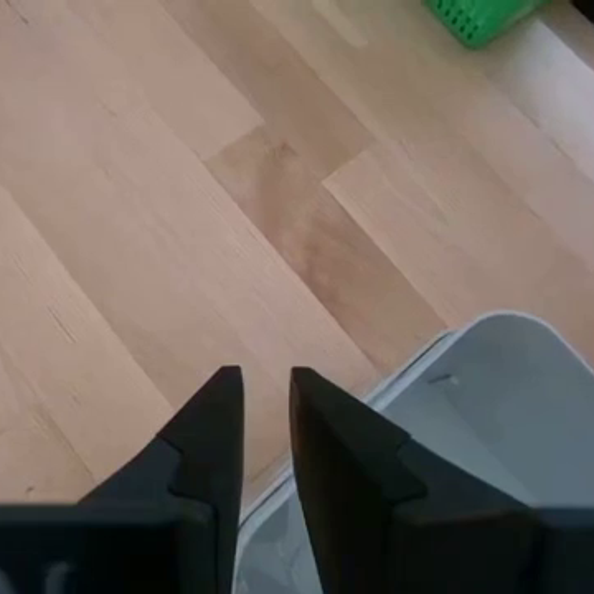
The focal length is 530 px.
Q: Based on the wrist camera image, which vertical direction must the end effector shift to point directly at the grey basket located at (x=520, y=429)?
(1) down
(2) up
(1) down
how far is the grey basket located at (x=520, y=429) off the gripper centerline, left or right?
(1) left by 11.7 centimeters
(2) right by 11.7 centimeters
(2) right by 11.7 centimeters
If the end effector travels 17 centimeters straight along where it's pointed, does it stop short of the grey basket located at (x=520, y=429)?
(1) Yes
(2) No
(2) No
